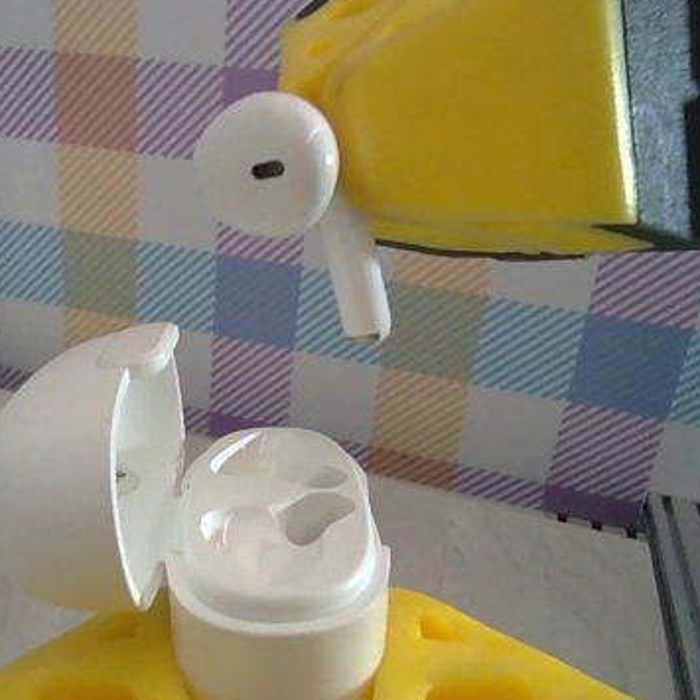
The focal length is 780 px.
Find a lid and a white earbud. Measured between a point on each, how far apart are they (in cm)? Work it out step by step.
Lid: pixel (83, 448), depth ≈ 6.5 cm
White earbud: pixel (269, 154), depth ≈ 8.1 cm
Offset in the image plane ≈ 3.3 cm
Depth offset = 8.1 − 6.5 = 1.6 cm
Straight-line distance = √(offset in the image plane² + depth offset²) = √(3.3² + 1.6²) = 3.7 cm
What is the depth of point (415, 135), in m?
0.085
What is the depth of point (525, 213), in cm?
8.9
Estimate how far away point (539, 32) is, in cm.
8.3
